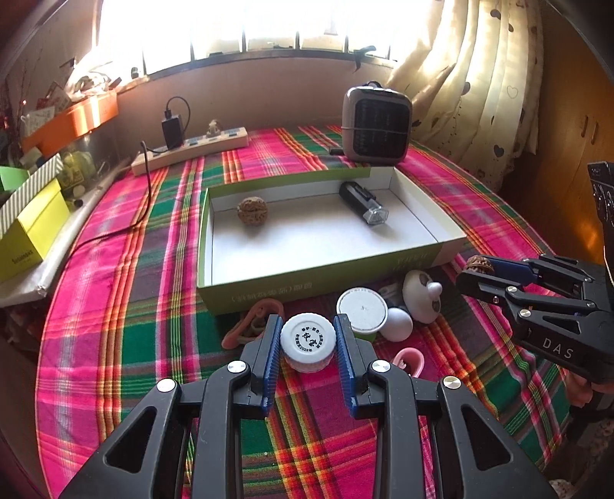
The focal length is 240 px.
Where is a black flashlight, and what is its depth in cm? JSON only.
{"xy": [363, 204], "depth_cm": 24.7}
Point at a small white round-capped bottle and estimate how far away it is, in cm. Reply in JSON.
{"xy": [308, 341], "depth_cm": 10.6}
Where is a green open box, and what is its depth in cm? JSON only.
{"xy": [269, 292], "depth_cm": 16.5}
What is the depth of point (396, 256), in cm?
18.0
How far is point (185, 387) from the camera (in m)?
0.07
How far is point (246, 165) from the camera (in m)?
0.35
